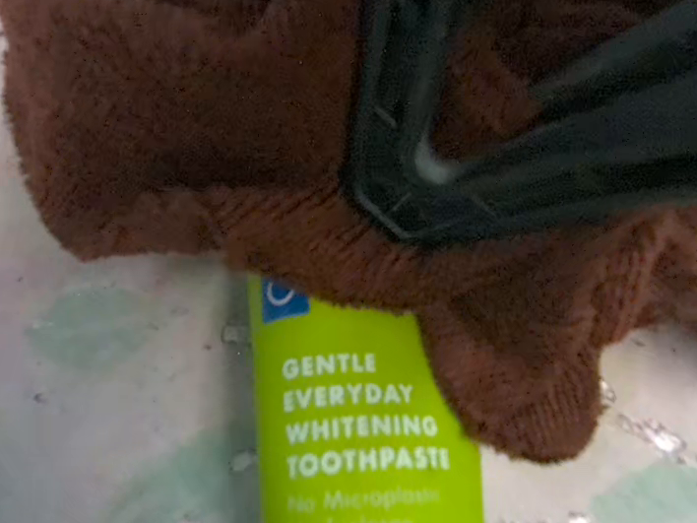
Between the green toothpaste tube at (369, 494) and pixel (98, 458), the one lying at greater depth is pixel (98, 458).
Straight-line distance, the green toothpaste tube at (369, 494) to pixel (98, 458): 0.048 m.
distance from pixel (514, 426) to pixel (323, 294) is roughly 0.029 m
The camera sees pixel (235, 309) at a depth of 0.112 m.
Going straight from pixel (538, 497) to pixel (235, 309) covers 0.056 m.
